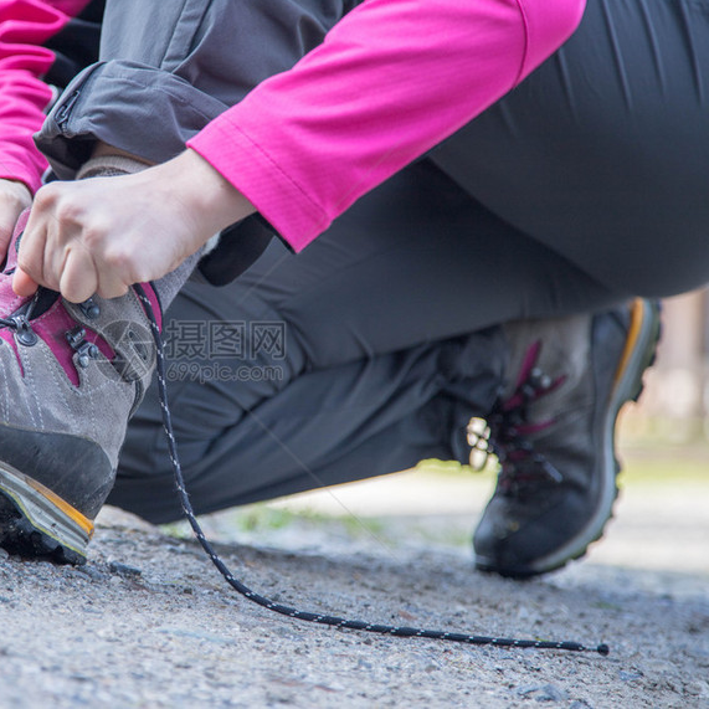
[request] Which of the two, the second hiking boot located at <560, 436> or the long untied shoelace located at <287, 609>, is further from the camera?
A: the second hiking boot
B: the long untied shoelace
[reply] A
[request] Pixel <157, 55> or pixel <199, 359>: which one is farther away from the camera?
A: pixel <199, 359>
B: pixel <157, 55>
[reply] A
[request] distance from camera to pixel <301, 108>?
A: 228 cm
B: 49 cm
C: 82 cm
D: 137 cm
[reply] C
